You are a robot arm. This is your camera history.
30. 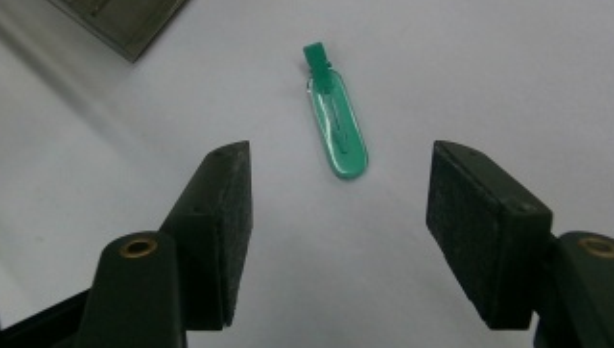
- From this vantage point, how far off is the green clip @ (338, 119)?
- 16.1 centimeters
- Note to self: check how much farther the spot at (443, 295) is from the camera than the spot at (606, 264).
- 8.2 centimeters
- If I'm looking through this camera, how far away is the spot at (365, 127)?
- 16.2 centimeters
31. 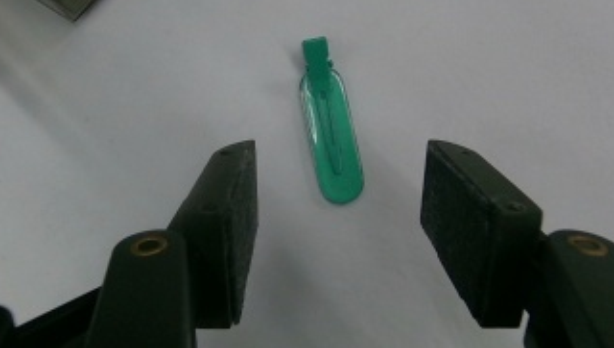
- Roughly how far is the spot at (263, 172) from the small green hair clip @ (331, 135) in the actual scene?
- 2.6 centimeters
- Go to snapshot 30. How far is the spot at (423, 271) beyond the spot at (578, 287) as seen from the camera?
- 8.8 centimeters
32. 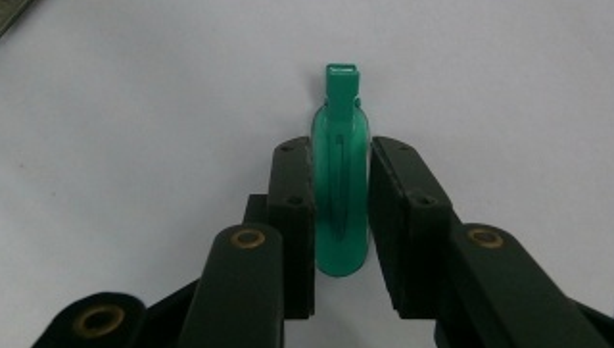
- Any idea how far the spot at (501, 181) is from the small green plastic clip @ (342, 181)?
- 4.7 centimeters
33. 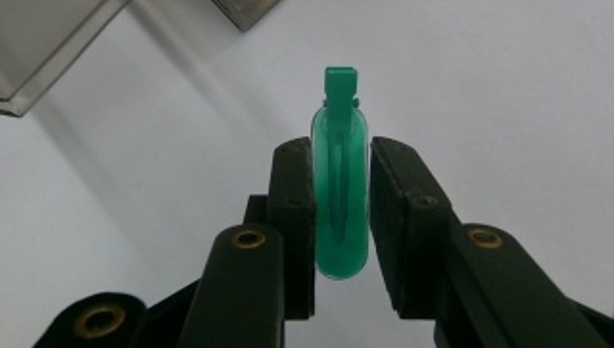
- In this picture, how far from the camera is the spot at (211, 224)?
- 19.0 centimeters
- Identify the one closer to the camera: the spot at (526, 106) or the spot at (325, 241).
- The spot at (325, 241)
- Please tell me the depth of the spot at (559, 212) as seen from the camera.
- 17.4 centimeters
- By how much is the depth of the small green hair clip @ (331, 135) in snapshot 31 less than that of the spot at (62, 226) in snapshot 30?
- 4.3 centimeters
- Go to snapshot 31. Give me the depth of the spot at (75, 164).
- 14.2 centimeters
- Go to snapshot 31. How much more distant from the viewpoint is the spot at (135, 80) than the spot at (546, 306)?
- 7.1 centimeters
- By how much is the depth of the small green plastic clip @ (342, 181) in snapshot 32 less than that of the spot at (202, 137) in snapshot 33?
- 10.0 centimeters
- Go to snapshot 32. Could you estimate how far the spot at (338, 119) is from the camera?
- 9.0 centimeters
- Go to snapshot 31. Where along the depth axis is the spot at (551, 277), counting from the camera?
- 6.8 centimeters
